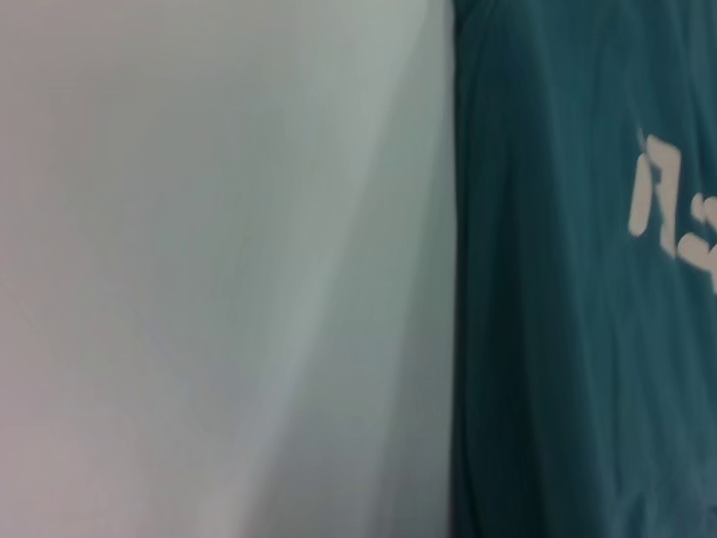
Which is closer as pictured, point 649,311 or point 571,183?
point 571,183

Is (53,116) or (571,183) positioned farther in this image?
(571,183)

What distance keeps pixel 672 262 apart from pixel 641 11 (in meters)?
0.105

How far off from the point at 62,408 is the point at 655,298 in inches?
10.13

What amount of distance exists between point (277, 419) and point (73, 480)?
4.5 cm

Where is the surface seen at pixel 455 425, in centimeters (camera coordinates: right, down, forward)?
(2.6, 4.2, 21.7)

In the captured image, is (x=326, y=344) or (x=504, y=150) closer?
(x=326, y=344)

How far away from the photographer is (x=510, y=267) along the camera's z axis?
23.1 centimetres

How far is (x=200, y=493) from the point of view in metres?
0.149

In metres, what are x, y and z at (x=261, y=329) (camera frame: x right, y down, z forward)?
(-0.019, 0.012, 0.164)

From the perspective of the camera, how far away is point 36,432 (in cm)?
12.6

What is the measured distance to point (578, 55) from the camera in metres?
0.279

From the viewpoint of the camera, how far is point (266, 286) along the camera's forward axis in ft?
0.547

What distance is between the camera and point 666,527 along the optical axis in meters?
0.316

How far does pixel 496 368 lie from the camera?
0.746ft

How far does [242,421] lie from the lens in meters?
0.158

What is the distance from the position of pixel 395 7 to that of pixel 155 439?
129mm

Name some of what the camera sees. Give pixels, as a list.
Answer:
- shirt [596, 404]
